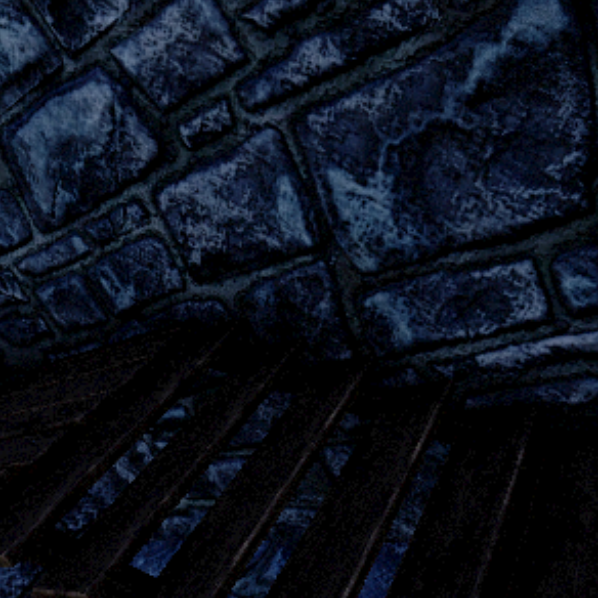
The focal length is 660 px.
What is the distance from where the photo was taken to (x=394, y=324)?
3.13 meters

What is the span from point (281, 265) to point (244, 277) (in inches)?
9.7

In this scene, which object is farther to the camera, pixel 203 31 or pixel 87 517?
pixel 87 517

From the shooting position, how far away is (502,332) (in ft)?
9.54

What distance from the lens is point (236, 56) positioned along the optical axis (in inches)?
112

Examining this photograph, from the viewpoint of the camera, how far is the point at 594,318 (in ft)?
8.86

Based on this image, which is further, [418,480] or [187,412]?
[187,412]

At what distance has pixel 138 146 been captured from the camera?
3308mm

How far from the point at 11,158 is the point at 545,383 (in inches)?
122

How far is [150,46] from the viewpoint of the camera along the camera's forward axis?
3.01 m

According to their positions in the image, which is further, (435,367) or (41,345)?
(41,345)

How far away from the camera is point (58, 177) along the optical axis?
3657 millimetres

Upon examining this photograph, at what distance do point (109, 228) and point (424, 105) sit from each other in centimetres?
190

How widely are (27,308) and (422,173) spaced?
115 inches

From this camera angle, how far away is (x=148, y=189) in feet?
11.2

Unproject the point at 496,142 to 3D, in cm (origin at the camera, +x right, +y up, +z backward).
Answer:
(73, 57, -256)

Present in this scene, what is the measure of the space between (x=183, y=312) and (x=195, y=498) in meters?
1.61

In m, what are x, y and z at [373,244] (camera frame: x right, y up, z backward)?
(0.32, 0.23, -2.98)

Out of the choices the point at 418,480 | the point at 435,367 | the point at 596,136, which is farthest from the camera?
the point at 418,480

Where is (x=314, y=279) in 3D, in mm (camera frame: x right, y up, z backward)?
(65, 80, -3214)

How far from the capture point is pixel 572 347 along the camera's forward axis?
2798 millimetres

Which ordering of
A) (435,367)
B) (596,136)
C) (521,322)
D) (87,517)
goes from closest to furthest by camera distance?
(596,136)
(521,322)
(435,367)
(87,517)

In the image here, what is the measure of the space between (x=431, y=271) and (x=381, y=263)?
0.22 metres
